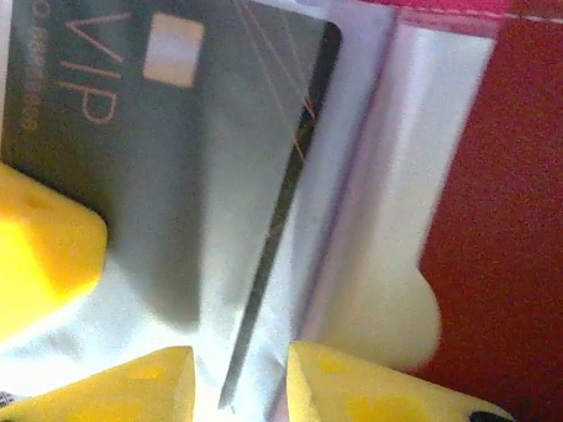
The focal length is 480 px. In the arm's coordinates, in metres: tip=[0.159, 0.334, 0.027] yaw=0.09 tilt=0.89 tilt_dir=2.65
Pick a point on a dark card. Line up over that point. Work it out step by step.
Dark card: pixel (164, 98)
Spot straight below the gripper: (261, 359)
Error right in the image ≈ -0.006 m
Error up in the image ≈ 0.052 m
Image right, in the arm's axes = (cos(yaw), sin(yaw)) = (cos(0.09), sin(0.09)) = (0.996, 0.090)
Image up, in the arm's axes = (-sin(yaw), cos(yaw)) = (-0.090, 0.996)
Move = error right × image right + error up × image up = -0.006 × (0.996, 0.090) + 0.052 × (-0.090, 0.996) = (-0.011, 0.051) m
Target = tip + move = (0.159, 0.334) + (-0.011, 0.051) = (0.148, 0.385) m
Length of the move = √((-0.011)² + 0.051²) = 0.052 m
Already lined up (within 0.02 m)? 0.052 ≥ 0.02, so no
